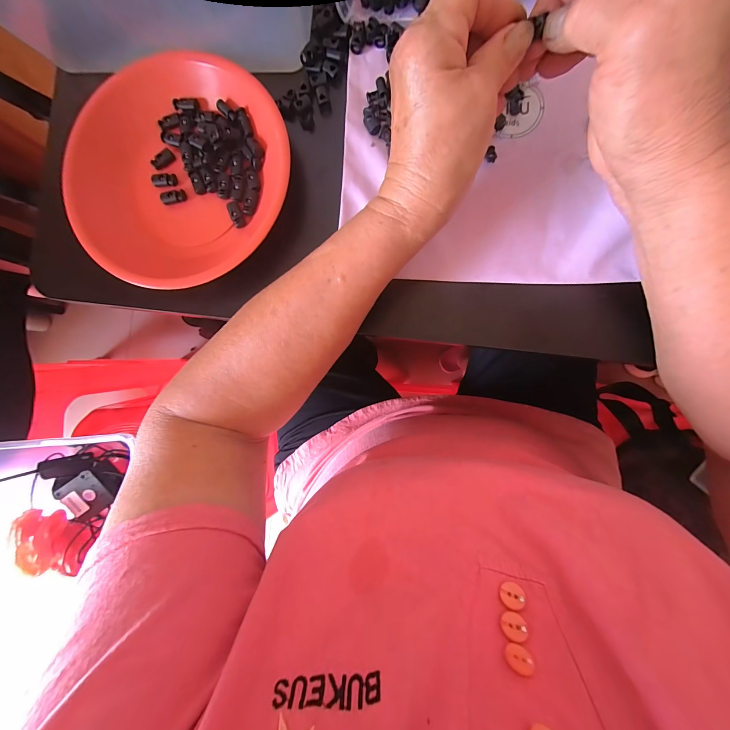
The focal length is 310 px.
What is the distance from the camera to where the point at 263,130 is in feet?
0.850

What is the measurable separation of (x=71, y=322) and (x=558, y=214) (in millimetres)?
1552

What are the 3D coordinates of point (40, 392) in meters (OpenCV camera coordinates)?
(-0.666, 0.056, 0.631)

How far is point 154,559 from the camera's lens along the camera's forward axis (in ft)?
0.500

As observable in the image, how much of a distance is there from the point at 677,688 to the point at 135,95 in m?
0.502

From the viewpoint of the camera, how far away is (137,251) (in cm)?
26.8

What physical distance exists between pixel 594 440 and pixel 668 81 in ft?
1.145

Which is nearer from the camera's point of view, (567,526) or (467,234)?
(567,526)

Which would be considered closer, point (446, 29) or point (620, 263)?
point (446, 29)

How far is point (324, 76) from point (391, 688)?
40.3 centimetres

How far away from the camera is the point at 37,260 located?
11.89 inches

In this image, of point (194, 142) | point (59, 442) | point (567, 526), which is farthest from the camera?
point (59, 442)

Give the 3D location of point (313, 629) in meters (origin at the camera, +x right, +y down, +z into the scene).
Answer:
(-0.024, 0.124, 0.144)

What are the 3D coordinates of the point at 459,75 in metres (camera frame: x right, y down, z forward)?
(0.047, -0.145, 0.154)

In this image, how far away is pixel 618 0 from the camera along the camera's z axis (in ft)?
0.447

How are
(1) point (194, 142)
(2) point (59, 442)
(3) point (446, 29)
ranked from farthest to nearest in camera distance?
(2) point (59, 442) > (1) point (194, 142) > (3) point (446, 29)

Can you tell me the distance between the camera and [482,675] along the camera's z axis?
133 mm

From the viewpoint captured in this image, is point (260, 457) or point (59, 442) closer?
point (260, 457)

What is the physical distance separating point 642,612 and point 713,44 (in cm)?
24.8

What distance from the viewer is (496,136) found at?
0.829ft

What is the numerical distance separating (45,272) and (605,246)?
0.504 metres

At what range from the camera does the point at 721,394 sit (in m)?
0.193

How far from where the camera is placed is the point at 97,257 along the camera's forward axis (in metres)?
0.260
